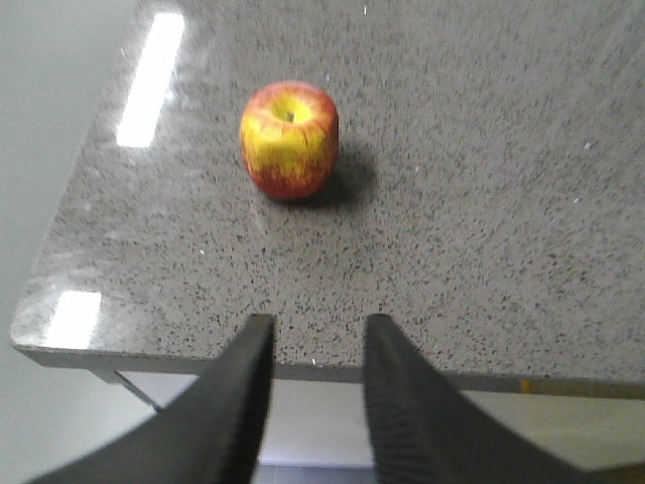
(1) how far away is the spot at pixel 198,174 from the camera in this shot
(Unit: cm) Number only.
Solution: 35.8
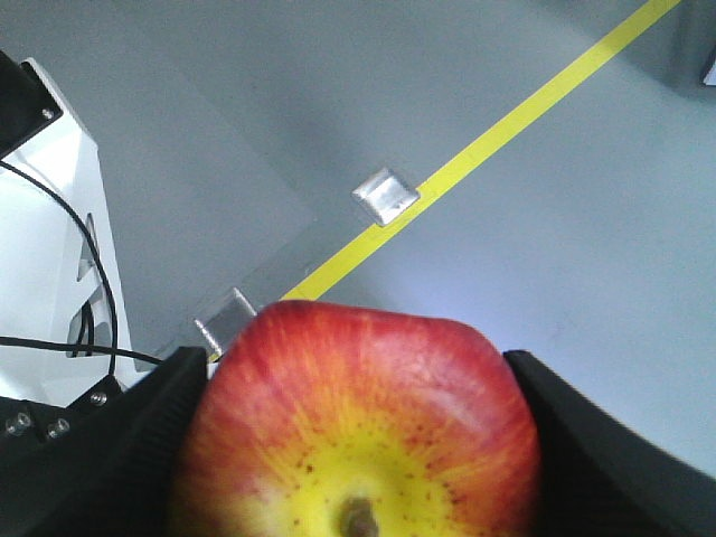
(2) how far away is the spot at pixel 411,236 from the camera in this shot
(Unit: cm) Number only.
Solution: 118.7
